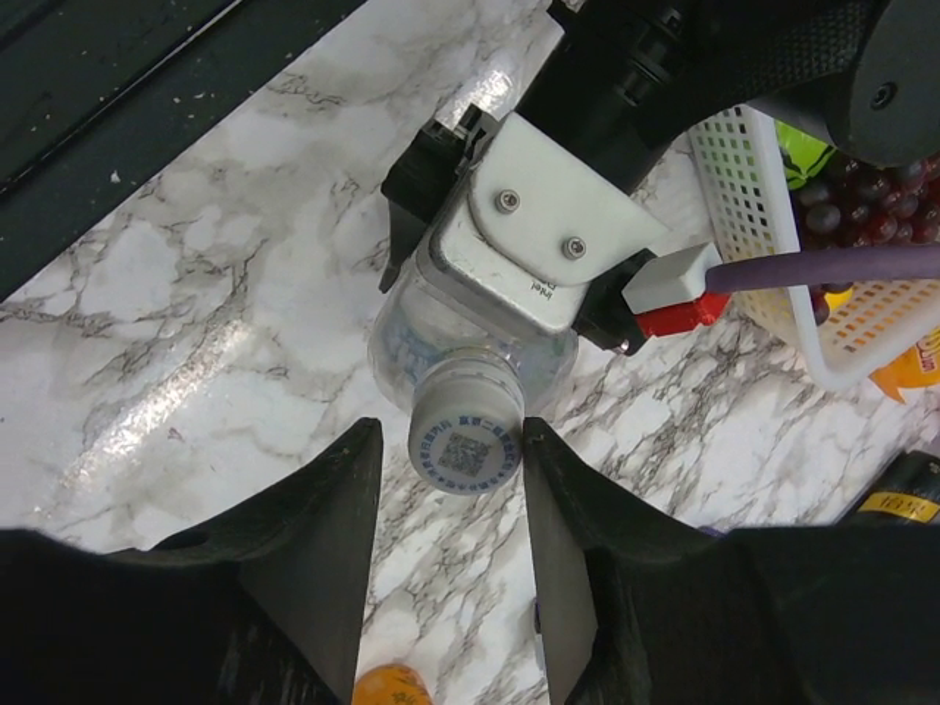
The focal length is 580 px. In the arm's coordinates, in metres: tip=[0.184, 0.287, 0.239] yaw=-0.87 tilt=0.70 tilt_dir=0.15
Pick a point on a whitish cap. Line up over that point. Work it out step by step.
Whitish cap: at (464, 441)
Spot straight below the gripper: (450, 431)
Gap right in the picture ≈ 0.002 m
Gap up in the picture ≈ -0.001 m
Picture right, in the arm's axes = (cos(yaw), sin(yaw)) = (cos(-0.87), sin(-0.87)) = (0.645, -0.764)
Picture up, in the arm's axes = (-sin(yaw), cos(yaw)) = (0.764, 0.645)
Move = gap right · picture right + gap up · picture up = 0.002 · (0.645, -0.764) + (-0.001) · (0.764, 0.645) = (0.001, -0.002) m
Target = tip + move = (0.184, 0.287) + (0.001, -0.002) = (0.185, 0.285) m
Distance to move = √(0.001² + (-0.002)²) = 0.002 m
Lined up before the move (within 0.02 m)? 0.002 < 0.02, so yes
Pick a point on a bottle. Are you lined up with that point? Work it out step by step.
Bottle: at (400, 350)
Spot straight below the gripper: (450, 431)
Gap right in the picture ≈ -0.002 m
Gap up in the picture ≈ 0.012 m
Picture right, in the arm's axes = (cos(yaw), sin(yaw)) = (cos(-0.87), sin(-0.87)) = (0.645, -0.764)
Picture up, in the arm's axes = (-sin(yaw), cos(yaw)) = (0.764, 0.645)
Move = gap right · picture right + gap up · picture up = -0.002 · (0.645, -0.764) + 0.012 · (0.764, 0.645) = (0.008, 0.009) m
Target = tip + move = (0.184, 0.287) + (0.008, 0.009) = (0.192, 0.296) m
Distance to move = √(0.008² + 0.009²) = 0.012 m
Lined up (within 0.02 m)? 0.012 < 0.02, so yes
